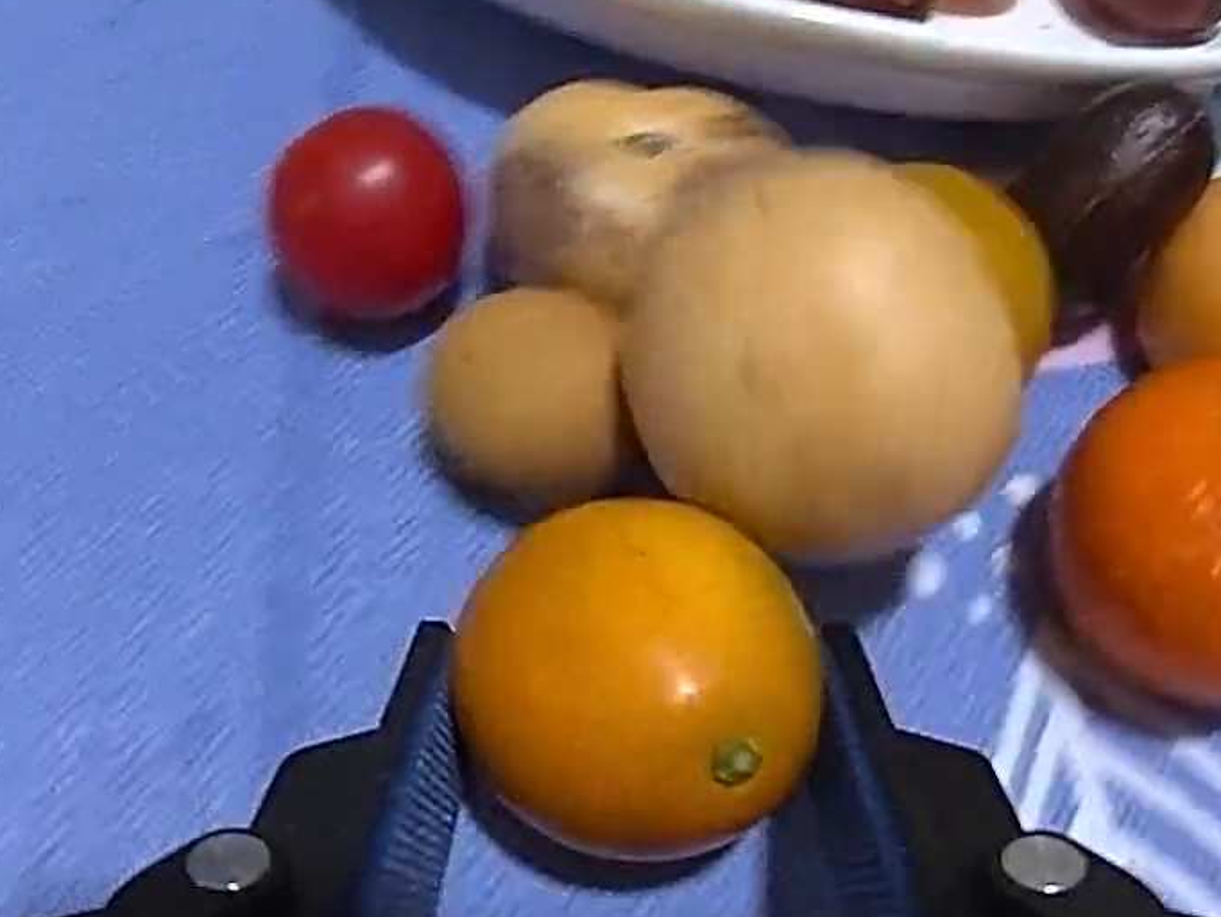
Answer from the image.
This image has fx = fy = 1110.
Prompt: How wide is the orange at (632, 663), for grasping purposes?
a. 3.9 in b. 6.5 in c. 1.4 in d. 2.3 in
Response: c

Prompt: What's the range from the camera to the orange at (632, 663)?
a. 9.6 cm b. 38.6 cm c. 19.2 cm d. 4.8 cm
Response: a

